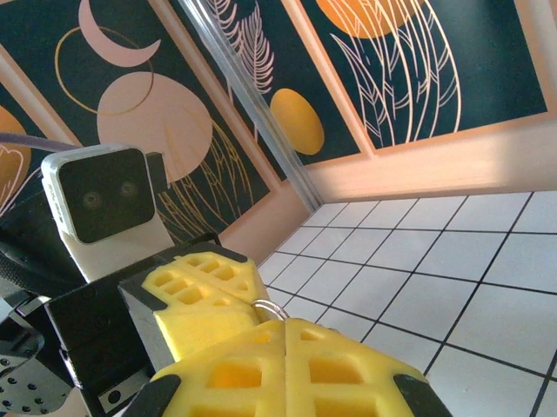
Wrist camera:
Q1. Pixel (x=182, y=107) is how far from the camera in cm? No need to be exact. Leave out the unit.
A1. 81

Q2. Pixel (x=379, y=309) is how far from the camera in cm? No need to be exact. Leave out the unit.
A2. 49

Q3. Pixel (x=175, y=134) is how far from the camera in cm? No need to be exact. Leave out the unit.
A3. 80

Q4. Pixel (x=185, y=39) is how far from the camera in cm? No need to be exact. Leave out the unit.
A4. 81

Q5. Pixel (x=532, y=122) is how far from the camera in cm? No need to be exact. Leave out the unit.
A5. 49

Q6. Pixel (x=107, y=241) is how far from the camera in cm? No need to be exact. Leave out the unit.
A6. 17

